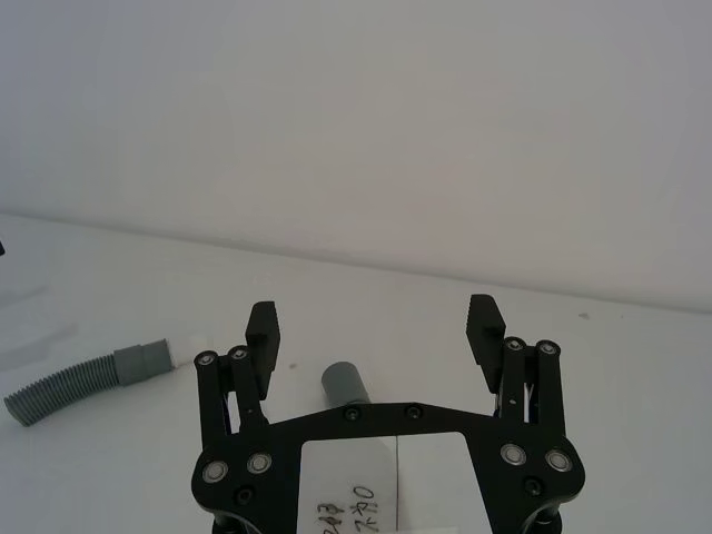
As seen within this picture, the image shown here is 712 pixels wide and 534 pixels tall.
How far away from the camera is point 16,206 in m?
0.52

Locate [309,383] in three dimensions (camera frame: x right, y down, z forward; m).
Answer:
(-0.038, 0.092, 0.345)

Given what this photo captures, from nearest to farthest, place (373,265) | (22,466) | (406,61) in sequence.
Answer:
(22,466), (406,61), (373,265)

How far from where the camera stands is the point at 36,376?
0.33m

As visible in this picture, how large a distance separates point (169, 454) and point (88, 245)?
0.30 m

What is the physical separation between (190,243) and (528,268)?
14.65 inches

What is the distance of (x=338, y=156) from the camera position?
0.42 m

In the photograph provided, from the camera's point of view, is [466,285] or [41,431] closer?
[41,431]

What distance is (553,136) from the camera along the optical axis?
374 mm

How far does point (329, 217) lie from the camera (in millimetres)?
459

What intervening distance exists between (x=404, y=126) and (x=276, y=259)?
20.1 cm

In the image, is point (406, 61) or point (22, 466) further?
point (406, 61)

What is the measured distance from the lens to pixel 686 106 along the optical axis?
344 millimetres

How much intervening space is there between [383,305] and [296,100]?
0.682 feet

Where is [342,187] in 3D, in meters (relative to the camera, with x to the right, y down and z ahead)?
(-0.016, -0.079, 0.437)

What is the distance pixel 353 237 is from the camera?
46.8 centimetres

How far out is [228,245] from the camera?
50.1 cm

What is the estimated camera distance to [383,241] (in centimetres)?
46.4

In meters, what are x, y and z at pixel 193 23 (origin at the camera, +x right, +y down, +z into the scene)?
(-0.142, -0.210, 0.373)

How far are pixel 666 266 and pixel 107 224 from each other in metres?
0.60

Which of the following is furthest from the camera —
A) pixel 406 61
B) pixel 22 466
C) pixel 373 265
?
pixel 373 265

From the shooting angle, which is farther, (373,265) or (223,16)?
(373,265)

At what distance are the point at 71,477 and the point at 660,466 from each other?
38.4cm
